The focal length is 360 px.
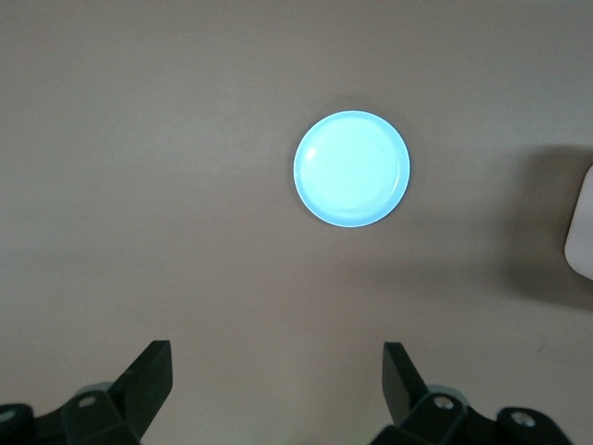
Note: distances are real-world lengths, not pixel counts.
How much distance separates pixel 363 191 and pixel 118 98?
0.448 m

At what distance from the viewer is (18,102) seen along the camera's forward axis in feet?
2.066

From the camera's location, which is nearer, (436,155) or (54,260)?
(436,155)

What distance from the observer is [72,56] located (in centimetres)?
60.9

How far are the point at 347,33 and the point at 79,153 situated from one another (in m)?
0.505

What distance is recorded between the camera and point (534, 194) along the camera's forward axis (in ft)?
1.886

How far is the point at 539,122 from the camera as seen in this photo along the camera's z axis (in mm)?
559

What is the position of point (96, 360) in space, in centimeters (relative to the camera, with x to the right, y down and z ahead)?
(-39.3, 25.9, 69.1)

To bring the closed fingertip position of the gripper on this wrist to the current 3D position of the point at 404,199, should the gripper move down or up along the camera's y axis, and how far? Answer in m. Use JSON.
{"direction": "up", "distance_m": 0.107}

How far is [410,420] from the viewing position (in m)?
0.097

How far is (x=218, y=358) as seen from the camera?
26.25 inches

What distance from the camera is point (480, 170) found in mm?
577

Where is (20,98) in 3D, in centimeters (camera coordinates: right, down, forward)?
(-49.1, -22.5, 62.8)

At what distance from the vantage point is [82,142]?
2.067 ft

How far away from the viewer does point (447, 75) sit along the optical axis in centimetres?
56.1

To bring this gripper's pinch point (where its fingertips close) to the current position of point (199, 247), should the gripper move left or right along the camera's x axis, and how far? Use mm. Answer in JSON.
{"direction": "left", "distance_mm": 167}

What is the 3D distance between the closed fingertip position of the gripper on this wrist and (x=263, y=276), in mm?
475

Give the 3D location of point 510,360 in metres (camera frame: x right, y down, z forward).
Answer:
(0.366, 0.232, 0.618)

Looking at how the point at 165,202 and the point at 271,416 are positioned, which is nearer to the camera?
the point at 165,202

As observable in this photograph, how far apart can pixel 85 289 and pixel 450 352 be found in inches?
26.66

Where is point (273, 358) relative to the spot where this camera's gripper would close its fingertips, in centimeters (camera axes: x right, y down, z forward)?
(-3.7, 17.9, 49.2)

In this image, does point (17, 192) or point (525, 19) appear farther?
point (17, 192)

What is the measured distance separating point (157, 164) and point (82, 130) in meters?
0.148

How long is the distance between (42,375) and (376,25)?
892 mm

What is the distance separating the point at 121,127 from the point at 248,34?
269mm
